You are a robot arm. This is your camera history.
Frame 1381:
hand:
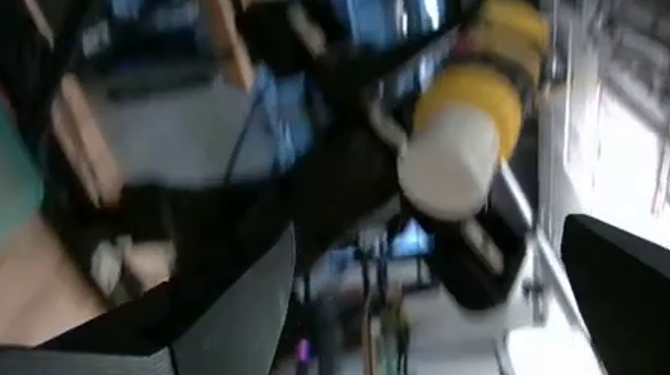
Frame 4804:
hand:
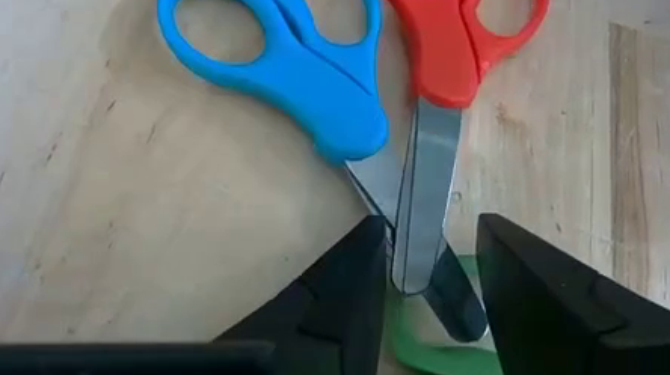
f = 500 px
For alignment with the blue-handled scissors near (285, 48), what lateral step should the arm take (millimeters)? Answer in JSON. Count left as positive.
{"left_mm": 38}
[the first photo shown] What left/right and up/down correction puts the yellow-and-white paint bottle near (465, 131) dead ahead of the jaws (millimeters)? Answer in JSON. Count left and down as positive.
{"left_mm": -10, "down_mm": -12}
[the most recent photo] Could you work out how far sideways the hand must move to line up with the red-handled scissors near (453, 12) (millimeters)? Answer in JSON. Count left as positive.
{"left_mm": -5}
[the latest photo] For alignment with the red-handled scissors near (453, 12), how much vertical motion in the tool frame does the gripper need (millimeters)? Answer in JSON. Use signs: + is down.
{"down_mm": -45}
